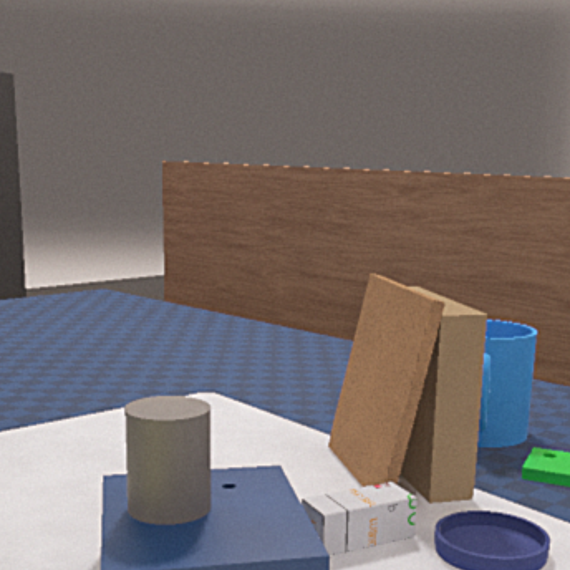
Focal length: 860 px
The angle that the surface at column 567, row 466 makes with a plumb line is 88°.
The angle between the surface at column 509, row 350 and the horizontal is 90°.
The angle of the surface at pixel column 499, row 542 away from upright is 90°.
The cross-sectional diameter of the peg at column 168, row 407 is 4.7 centimeters.
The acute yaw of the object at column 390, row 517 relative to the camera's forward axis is 64°.
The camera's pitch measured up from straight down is 82°.
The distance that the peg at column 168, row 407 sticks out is 5.9 centimeters.
